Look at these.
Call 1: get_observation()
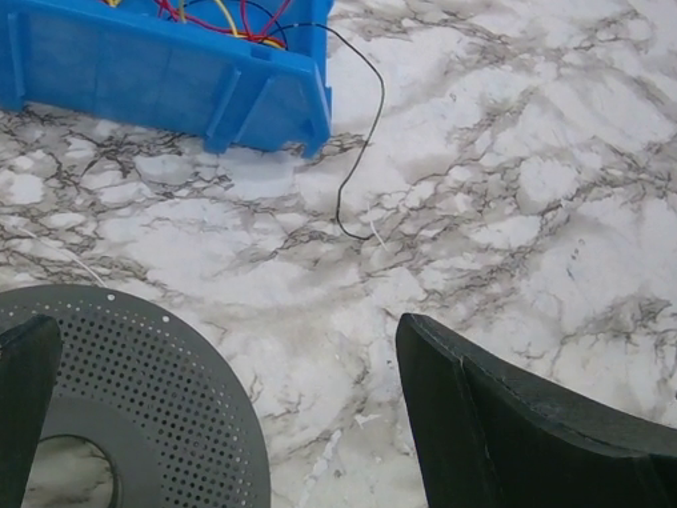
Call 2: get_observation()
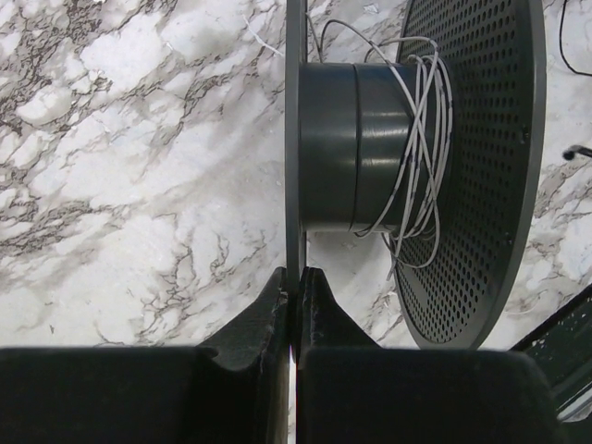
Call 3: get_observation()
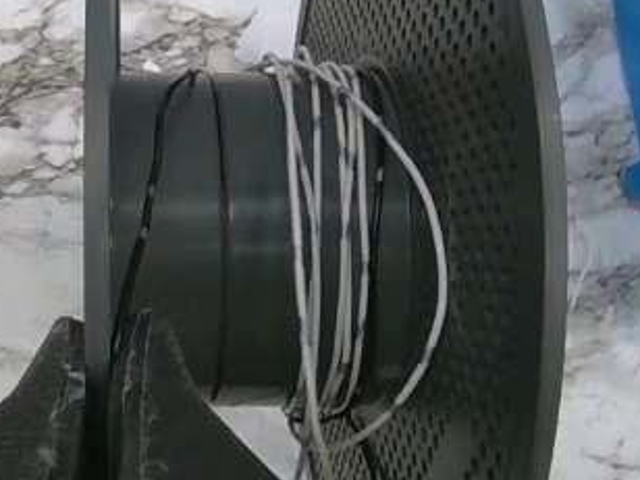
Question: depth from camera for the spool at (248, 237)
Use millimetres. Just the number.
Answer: 174

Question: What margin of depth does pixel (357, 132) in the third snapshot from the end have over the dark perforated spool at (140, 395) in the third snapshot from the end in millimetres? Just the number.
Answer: 192

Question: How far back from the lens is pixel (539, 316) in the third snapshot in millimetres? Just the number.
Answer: 136

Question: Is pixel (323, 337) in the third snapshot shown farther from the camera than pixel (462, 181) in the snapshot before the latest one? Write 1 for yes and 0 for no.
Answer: 1

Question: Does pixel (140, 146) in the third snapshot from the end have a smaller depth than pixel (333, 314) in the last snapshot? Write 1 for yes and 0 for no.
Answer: 0

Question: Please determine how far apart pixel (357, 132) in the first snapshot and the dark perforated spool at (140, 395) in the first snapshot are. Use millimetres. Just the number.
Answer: 276

